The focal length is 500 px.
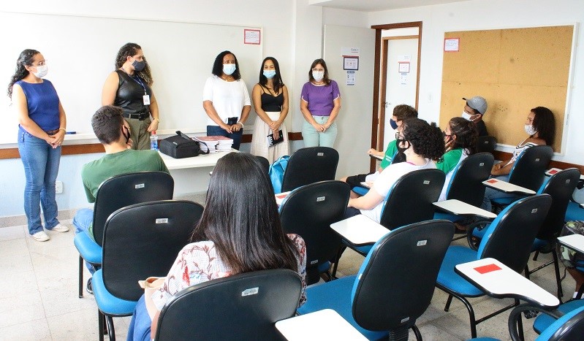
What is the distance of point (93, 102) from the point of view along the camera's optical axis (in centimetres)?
470

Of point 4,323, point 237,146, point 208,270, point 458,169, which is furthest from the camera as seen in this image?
point 237,146

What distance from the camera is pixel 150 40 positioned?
16.1ft

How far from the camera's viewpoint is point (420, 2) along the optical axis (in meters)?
5.47

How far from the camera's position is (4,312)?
2.96 meters

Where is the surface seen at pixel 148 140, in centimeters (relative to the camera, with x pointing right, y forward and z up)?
(-134, 467, 28)

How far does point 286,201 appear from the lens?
2.34 metres

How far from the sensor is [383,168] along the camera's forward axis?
13.1 ft

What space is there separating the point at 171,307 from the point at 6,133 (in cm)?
384

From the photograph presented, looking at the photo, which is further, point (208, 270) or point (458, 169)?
point (458, 169)

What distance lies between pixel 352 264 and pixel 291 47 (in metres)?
3.00

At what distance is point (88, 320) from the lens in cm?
288

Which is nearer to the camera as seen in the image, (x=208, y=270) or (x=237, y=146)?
(x=208, y=270)

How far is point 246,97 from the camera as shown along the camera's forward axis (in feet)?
17.5

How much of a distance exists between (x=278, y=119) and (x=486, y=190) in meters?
2.37

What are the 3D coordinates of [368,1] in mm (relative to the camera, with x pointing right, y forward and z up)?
(845, 5555, 1878)

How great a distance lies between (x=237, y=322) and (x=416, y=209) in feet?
5.60

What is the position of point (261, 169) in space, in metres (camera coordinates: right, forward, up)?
(-0.10, 1.57, 0.00)

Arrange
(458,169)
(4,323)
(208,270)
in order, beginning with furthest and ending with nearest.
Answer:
(458,169), (4,323), (208,270)

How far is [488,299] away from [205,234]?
2335 millimetres

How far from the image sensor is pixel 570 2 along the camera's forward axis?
4.36 meters

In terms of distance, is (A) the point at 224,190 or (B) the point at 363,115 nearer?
(A) the point at 224,190

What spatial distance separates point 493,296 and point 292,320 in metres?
0.77
